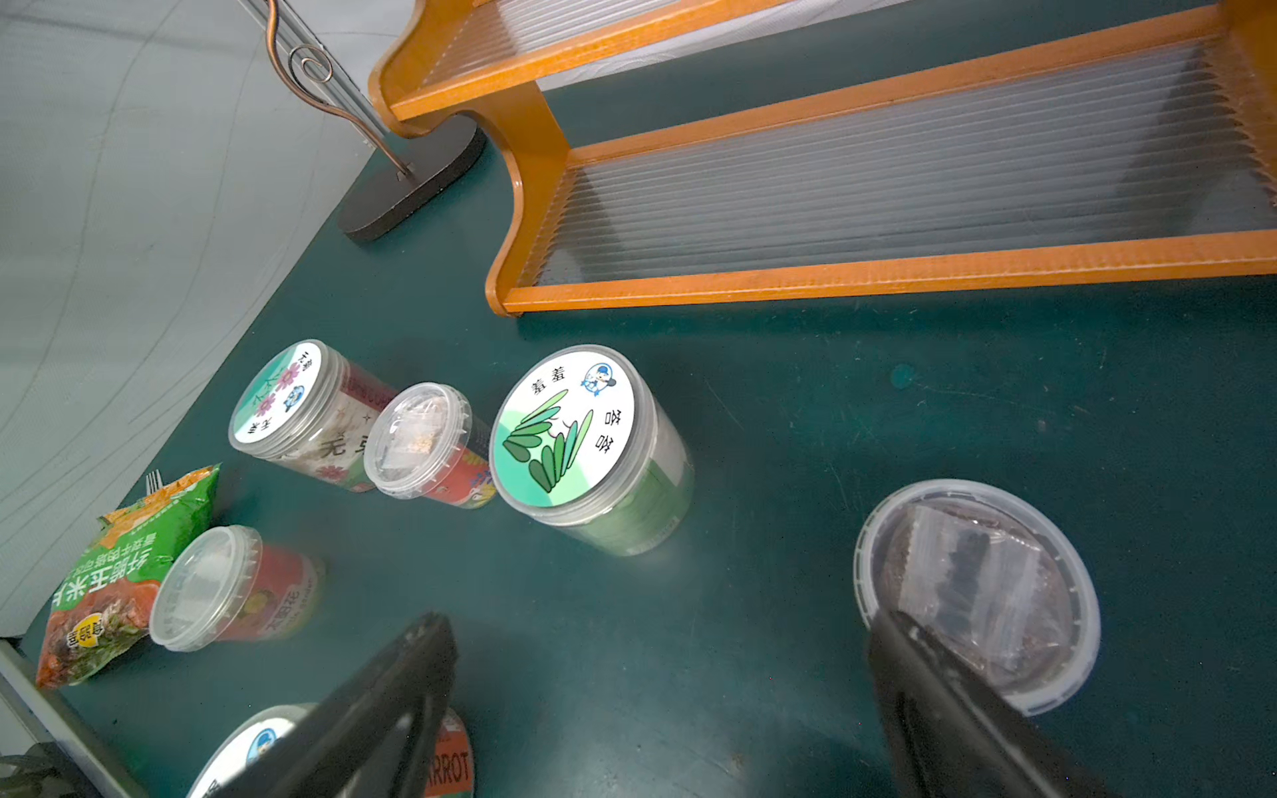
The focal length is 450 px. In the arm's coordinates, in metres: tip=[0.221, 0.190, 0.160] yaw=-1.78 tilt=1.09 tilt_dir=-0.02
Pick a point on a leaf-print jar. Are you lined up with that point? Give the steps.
Leaf-print jar: at (592, 463)
Going straight down, the gripper lands at: (764, 680)
Offset right in the image: about -0.054 m
Offset up in the image: about 0.074 m
Image right, in the arm's axes = (cos(yaw), sin(yaw)) = (cos(-1.78), sin(-1.78)) = (-0.208, -0.978)
Image up, in the arm's axes = (-sin(yaw), cos(yaw)) = (0.978, -0.208)
Move = offset right * image right + offset up * image up = -0.054 * (-0.208, -0.978) + 0.074 * (0.978, -0.208) = (0.084, 0.037) m
New position = tip + move = (0.221, 0.190) + (0.084, 0.037) = (0.305, 0.227) m
Distance to move = sqrt(0.084^2 + 0.037^2) = 0.092 m
Lined up (within 0.02 m)? 0.092 >= 0.02, so no
